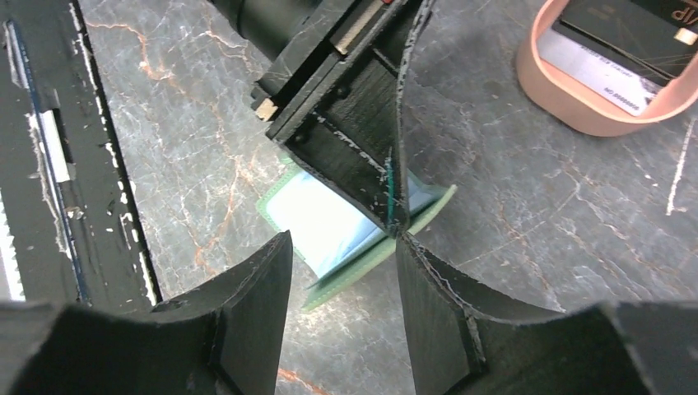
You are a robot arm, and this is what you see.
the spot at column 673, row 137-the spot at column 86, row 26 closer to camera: spot at column 673, row 137
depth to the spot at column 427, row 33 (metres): 0.273
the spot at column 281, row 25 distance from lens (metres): 0.162
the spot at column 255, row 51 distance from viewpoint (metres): 0.295
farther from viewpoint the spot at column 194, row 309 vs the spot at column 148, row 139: spot at column 148, row 139
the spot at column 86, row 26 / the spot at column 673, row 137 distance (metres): 0.484
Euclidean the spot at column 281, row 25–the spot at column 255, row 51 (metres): 0.147
